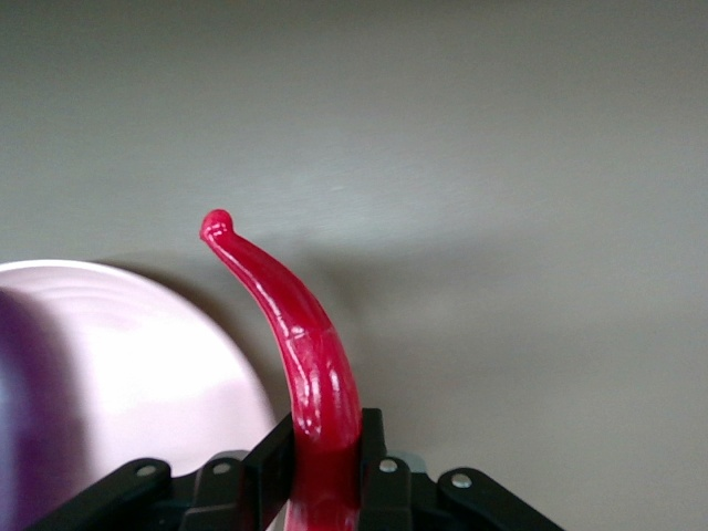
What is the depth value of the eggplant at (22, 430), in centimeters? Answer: The eggplant at (22, 430) sits about 20.5 cm away.
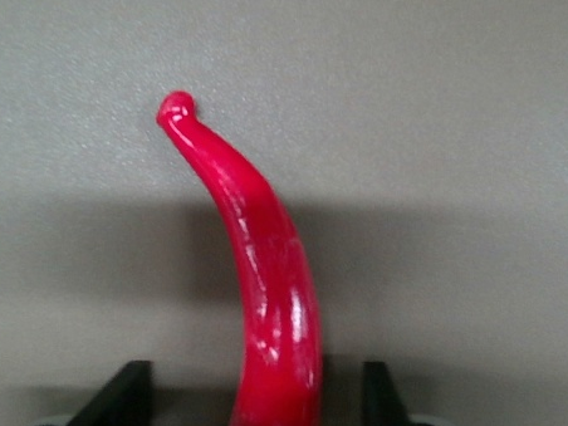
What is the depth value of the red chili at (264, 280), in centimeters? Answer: The red chili at (264, 280) sits about 13.2 cm away.
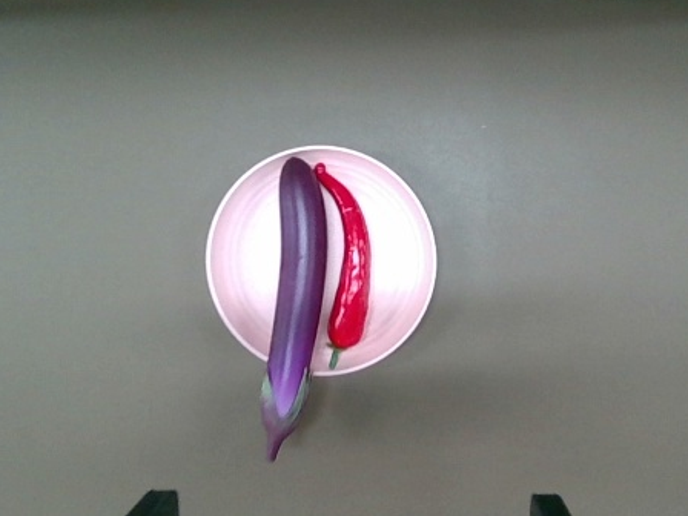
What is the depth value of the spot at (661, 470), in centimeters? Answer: The spot at (661, 470) sits about 51.7 cm away.
